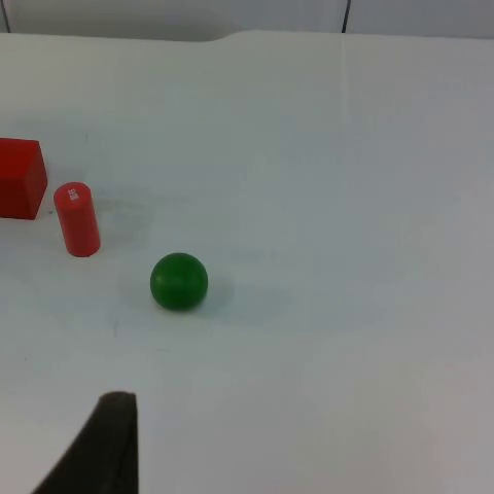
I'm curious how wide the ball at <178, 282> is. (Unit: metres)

0.042 m

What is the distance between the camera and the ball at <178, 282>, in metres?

0.444 m

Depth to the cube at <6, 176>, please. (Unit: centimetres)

49.9 cm

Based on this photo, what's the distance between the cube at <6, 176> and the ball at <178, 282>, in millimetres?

168 mm

